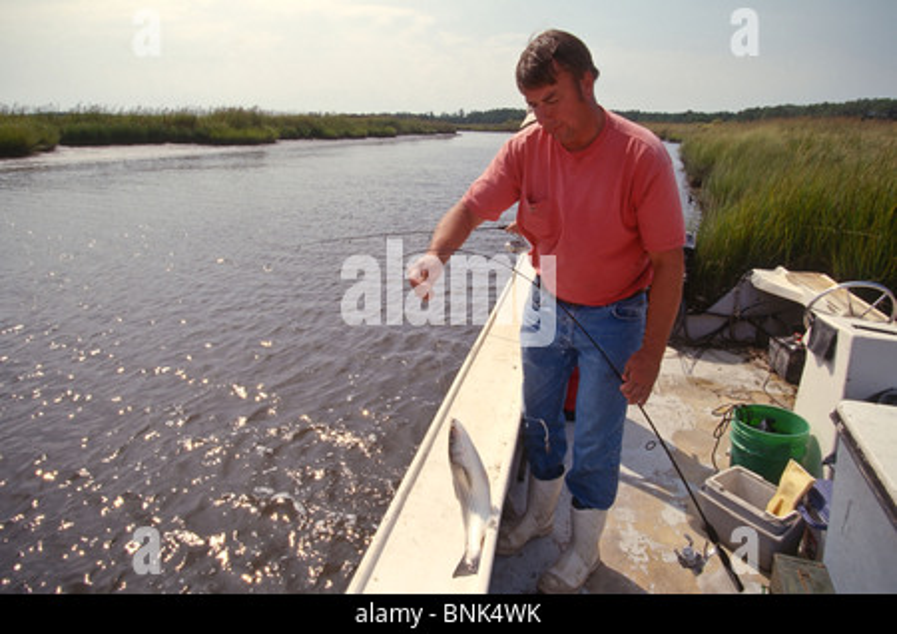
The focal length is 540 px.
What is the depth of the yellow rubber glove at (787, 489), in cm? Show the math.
Edges: (802, 466), (774, 516)
Physical size ≈ 30.8 cm
Size in pixels = √((802 − 774)² + (516 − 466)²) = 57 px
Depth = focal length × physical size / size in pixels = 540 × 30.8 / 57 = 291.8 cm
